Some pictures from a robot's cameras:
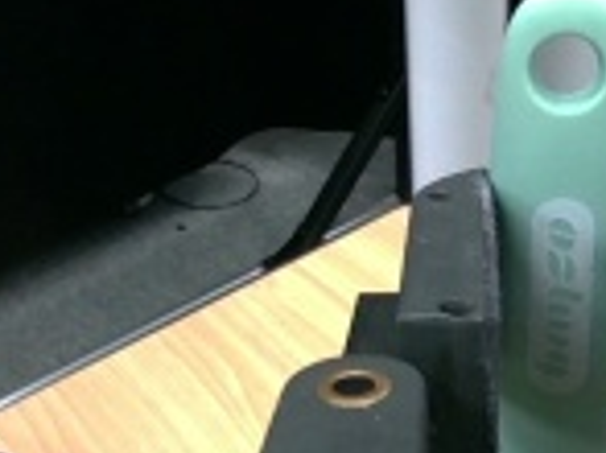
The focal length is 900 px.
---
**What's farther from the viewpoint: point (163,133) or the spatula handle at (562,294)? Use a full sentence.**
Of the pair point (163,133) and the spatula handle at (562,294), the one farther out is point (163,133).

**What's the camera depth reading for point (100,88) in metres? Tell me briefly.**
Measured from the camera, point (100,88) is 1.61m away.

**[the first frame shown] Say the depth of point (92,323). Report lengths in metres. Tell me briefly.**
The z-distance from the camera to point (92,323) is 1.66m.

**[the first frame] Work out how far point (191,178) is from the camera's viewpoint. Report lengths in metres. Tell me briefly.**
The distance from the camera to point (191,178) is 2.02m.

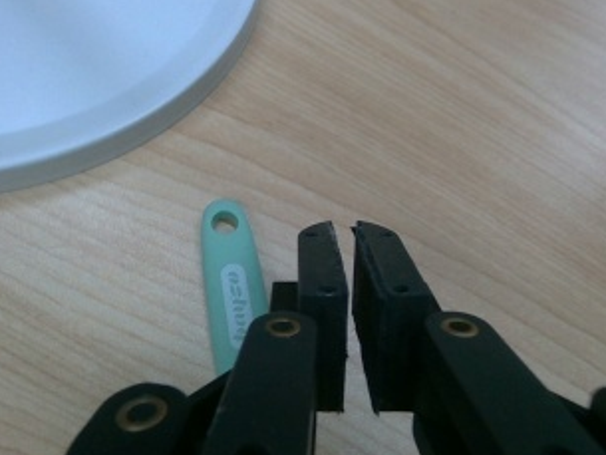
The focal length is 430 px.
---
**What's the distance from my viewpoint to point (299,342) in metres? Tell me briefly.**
The camera sees point (299,342) at a depth of 0.07m.

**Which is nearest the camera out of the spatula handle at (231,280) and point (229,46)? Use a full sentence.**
Comparing how far the spatula handle at (231,280) and point (229,46) are from the camera, the nearer is the spatula handle at (231,280).

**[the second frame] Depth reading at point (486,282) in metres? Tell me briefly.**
The camera sees point (486,282) at a depth of 0.14m.

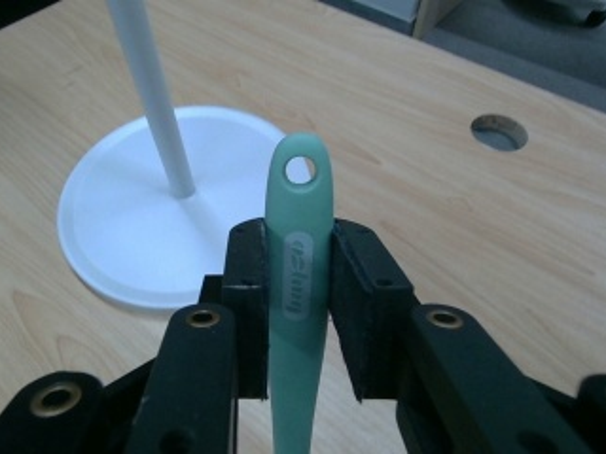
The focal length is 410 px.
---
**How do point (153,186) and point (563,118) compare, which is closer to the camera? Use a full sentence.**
Weighing point (153,186) against point (563,118) for camera distance, the nearer is point (153,186).

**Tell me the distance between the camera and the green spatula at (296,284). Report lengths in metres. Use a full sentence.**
The distance between the lens and the green spatula at (296,284) is 0.11m.

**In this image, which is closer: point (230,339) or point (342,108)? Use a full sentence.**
Comparing how far point (230,339) and point (342,108) are from the camera, the nearer is point (230,339).

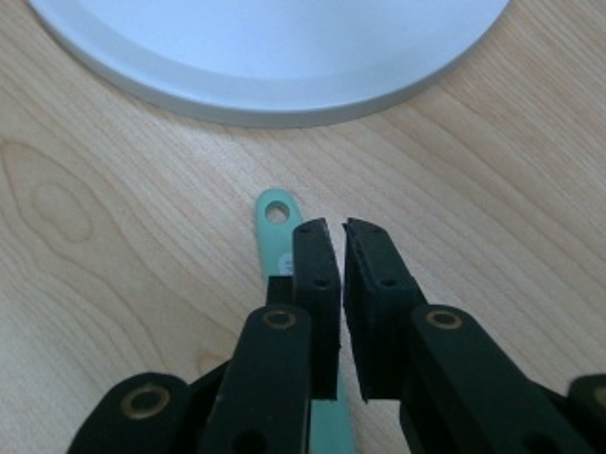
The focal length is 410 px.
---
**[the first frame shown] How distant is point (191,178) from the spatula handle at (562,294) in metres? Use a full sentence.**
Measured in 3D, the distance from the spatula handle at (562,294) to point (191,178) is 1.93m.

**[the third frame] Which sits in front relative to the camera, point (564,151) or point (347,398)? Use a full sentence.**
Of point (347,398) and point (564,151), the one nearer the lens is point (347,398).

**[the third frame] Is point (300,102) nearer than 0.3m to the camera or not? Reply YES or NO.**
NO

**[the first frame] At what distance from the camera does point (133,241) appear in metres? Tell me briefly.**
The distance from the camera to point (133,241) is 1.85m.

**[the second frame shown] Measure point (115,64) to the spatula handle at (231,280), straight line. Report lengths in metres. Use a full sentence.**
In the real scene, point (115,64) and the spatula handle at (231,280) are separated by 0.08m, point to point.

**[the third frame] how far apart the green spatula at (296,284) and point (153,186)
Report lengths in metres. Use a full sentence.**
A string stretched from the green spatula at (296,284) to point (153,186) would measure 0.26m.

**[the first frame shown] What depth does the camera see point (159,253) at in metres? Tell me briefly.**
The z-distance from the camera to point (159,253) is 1.81m.

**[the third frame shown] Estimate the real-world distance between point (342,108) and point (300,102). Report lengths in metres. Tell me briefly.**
The estimated distance from point (300,102) to point (342,108) is 0.04m.

